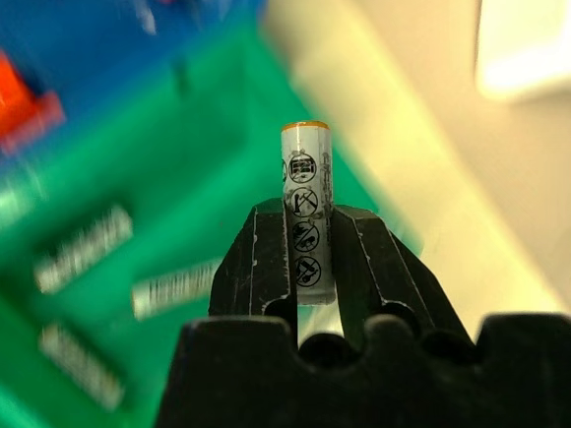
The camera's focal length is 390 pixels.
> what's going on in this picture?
a black gripper is holding up a whitish battery with round warning symbols on it, above a blurry background with a green tray holding similar cylinders, a blue area and a pale surface.
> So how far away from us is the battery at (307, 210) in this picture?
10.3 centimeters, roughly.
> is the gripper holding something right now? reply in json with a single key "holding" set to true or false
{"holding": true}
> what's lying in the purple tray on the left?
the tray on the left is actually green, and it has a few blurry whitish cylinders lying in it.
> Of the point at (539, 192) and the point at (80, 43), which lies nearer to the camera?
The point at (80, 43) is nearer the lens.
